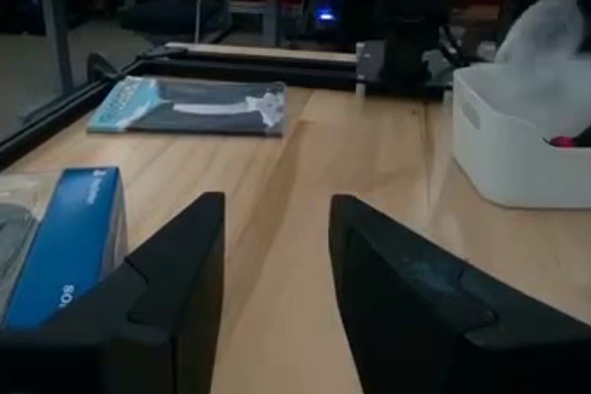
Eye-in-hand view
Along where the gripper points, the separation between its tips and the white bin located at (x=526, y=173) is 31.4cm.
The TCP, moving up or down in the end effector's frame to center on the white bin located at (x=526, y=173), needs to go 13.2cm down.
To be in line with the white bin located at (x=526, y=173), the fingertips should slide 22.3cm right.
